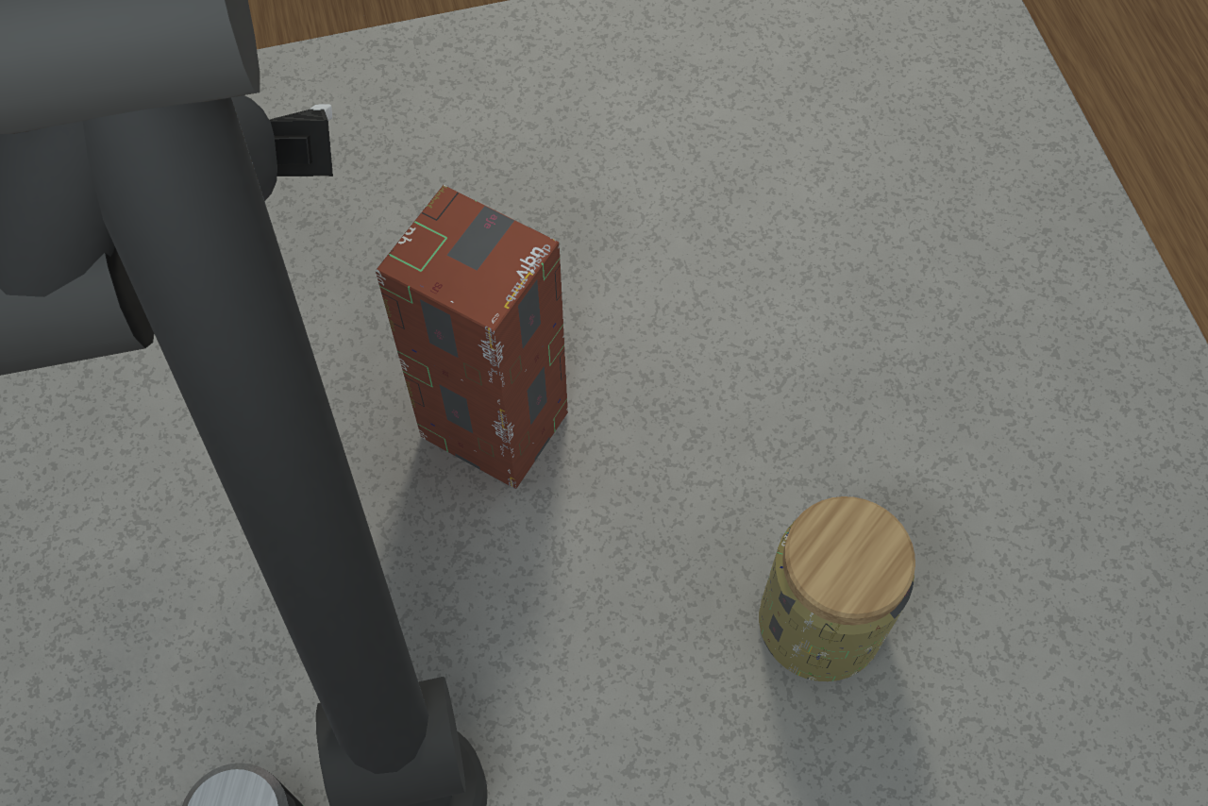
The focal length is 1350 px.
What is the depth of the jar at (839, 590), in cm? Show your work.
Real size ~ 7.3 cm
Edges: (776, 553), (894, 623)
Apparent size = sqrt((894 - 776)**2 + (623 - 553)**2) = 137 px
Depth = focal length * real size / apparent size = 1350 * 7.3 / 137 = 71.9 cm
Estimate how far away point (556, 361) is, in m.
0.821
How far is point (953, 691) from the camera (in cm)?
81.5
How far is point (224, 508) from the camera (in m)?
0.870
